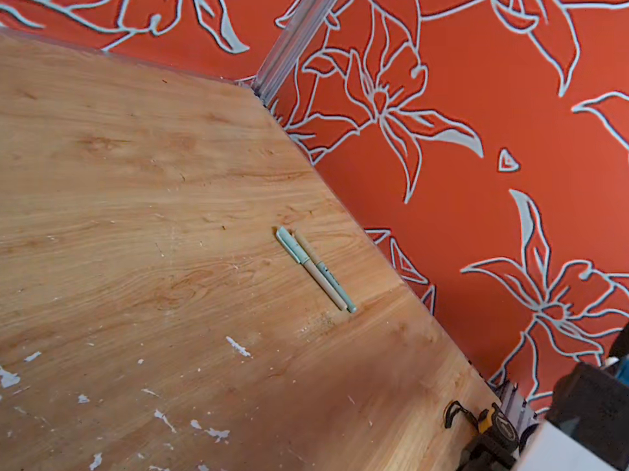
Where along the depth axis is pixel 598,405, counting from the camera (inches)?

4.7 in

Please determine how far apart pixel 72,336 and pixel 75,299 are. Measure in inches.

1.3 in

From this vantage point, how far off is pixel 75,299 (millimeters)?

406 mm

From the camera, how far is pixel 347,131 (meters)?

0.876 m

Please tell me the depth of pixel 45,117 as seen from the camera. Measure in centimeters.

53.1 cm

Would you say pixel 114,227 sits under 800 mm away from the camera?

yes

